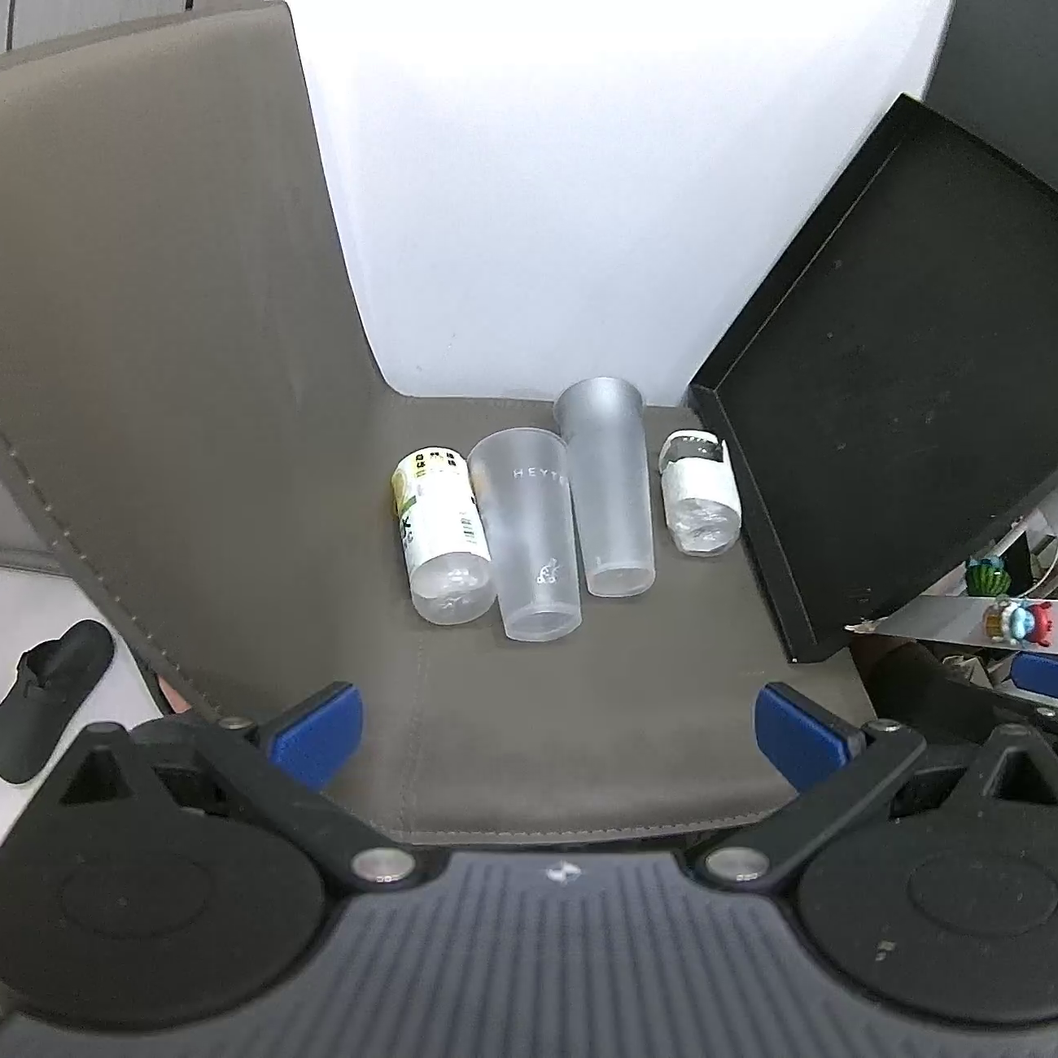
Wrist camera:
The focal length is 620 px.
Which side of the taller cup near column 609, row 497, left or right in the camera view, faces away from the yellow-labelled bottle near column 442, row 530?

right

Cutting a strip off one side of this photo to lose the white-labelled bottle near column 698, row 493 but keep the shorter cup near column 531, row 538, which side should I cut, right or left?

right

Suppose the yellow-labelled bottle near column 442, row 530 is to be moved into the taller cup near column 609, row 497's column of the photo. Is the needed shift toward the right?

yes

In a selfie-style mirrored version of this photo, is the black tray near column 934, row 391 on the right side?

no

Shifting my gaze from the shorter cup near column 531, row 538 to the white-labelled bottle near column 698, row 493 in this shot, do my eyes move right or left?

right

